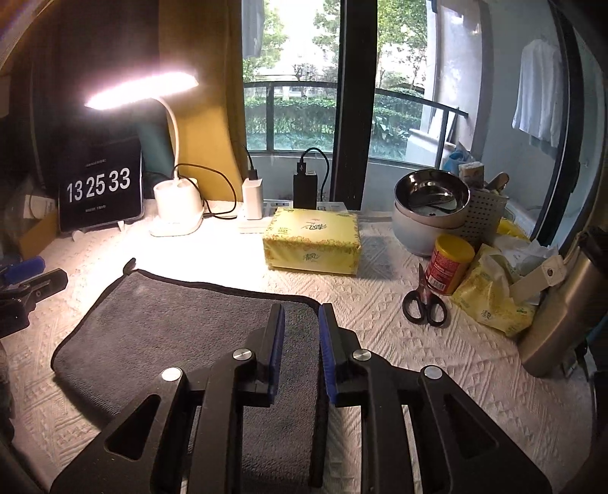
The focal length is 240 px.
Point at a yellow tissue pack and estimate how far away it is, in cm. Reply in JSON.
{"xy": [300, 239], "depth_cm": 28.5}
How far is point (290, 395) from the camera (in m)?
0.162
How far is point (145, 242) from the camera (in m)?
0.351
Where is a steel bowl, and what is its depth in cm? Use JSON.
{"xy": [433, 198], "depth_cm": 31.8}
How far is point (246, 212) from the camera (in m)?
0.368
